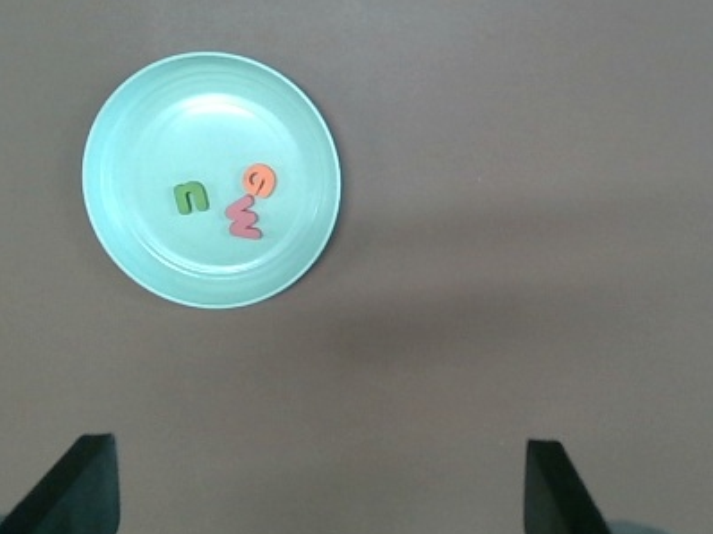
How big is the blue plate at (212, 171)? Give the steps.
Physical span ≈ 19.7 cm
Opposite edges: (83, 180), (339, 180)
Span in pixels = 339 − 83 = 256 px
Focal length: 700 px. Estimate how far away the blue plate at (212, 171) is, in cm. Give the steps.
Depth = focal length × physical span / span in pixels = 700 × 19.7 / 256 = 53.9 cm
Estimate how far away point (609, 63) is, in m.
0.537
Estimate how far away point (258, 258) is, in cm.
55.8
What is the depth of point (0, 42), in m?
0.541
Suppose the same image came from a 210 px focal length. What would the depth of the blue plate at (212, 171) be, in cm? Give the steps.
Depth = focal length × physical span / span in pixels = 210 × 19.7 / 256 = 16.2 cm
